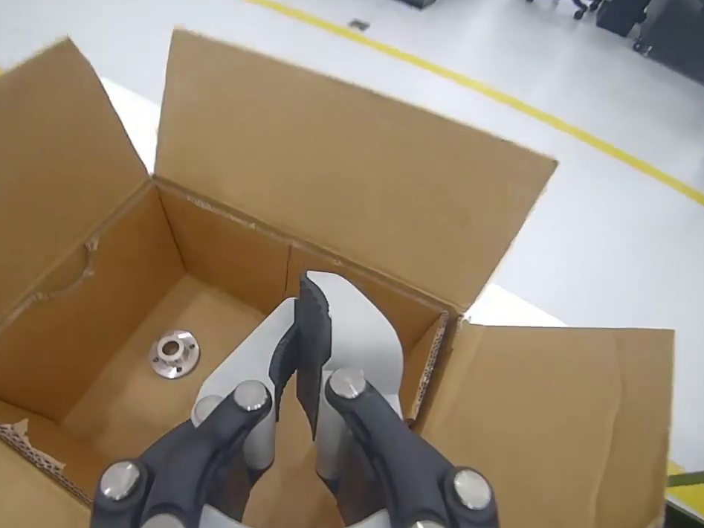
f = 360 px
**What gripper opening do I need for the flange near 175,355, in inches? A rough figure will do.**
Around 2 inches across.

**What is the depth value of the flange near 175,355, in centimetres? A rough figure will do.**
39 centimetres from the camera.

